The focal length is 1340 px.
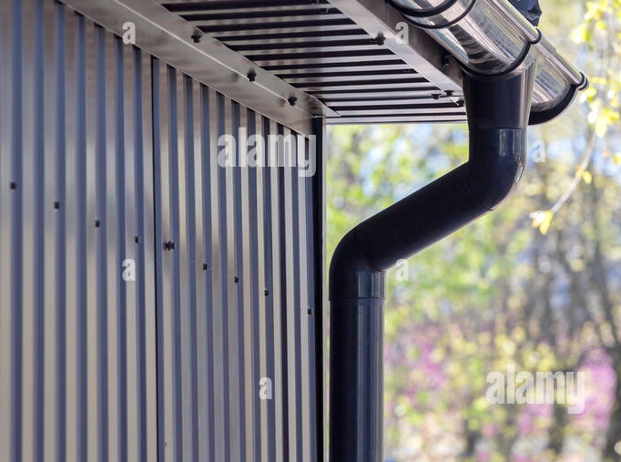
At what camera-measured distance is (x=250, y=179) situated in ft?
20.5

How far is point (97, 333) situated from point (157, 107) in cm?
103

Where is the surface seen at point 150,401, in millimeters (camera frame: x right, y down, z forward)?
(-592, 630, 4955)

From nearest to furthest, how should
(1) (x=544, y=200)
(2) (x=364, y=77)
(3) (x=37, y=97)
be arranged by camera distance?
(3) (x=37, y=97)
(2) (x=364, y=77)
(1) (x=544, y=200)

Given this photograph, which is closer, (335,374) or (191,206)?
(191,206)

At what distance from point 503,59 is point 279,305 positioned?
1763mm

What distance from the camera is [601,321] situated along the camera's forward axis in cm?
1980

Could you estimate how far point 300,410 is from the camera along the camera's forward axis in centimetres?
669

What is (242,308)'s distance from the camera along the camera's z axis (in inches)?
236

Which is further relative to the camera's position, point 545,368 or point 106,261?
point 545,368

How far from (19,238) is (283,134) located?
2.76m

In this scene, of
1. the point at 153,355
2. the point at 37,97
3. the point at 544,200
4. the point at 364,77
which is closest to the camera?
the point at 37,97

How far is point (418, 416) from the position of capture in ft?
67.2

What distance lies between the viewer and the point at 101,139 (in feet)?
15.3

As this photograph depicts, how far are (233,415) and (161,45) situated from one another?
171 cm

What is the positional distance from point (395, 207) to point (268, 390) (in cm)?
113

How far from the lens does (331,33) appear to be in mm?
5213

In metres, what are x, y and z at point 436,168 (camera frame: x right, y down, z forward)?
(1.82, -0.91, 19.36)

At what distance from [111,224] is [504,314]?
15760 mm

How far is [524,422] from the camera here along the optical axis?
2053 centimetres

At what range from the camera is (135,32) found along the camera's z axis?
15.7 feet

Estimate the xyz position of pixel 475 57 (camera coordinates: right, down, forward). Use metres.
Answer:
(0.66, -0.69, 5.36)

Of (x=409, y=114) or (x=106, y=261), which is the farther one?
(x=409, y=114)
